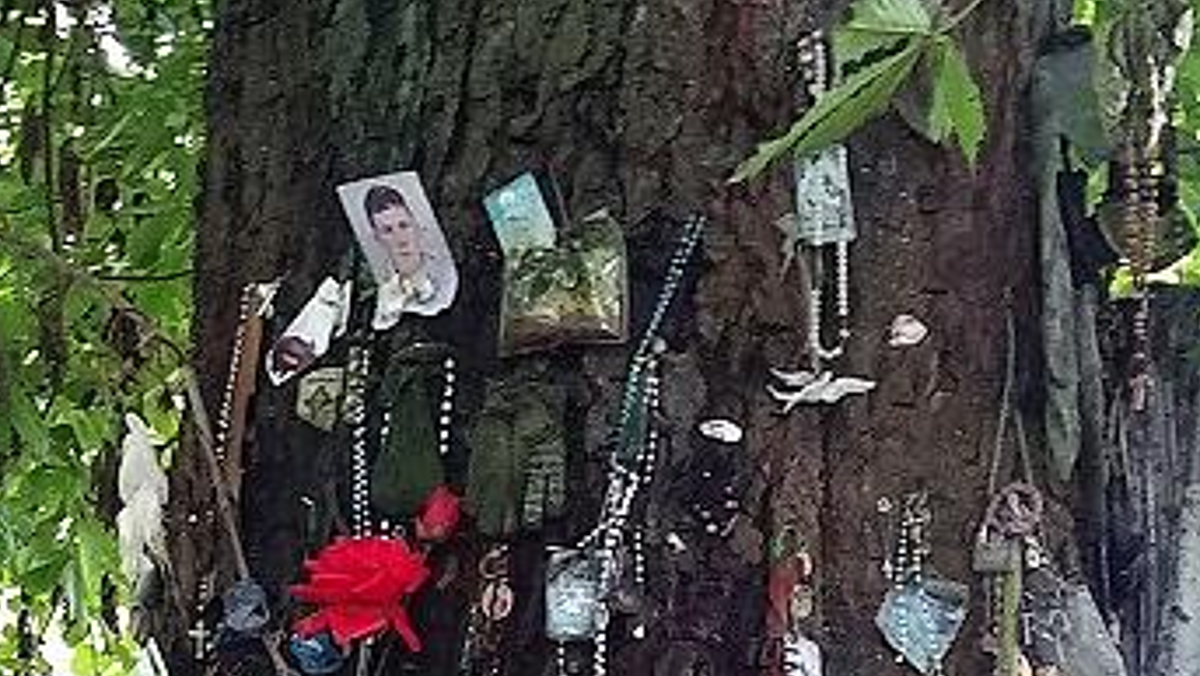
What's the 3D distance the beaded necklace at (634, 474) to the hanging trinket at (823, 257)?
0.6ft
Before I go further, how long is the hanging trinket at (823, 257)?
0.8ft
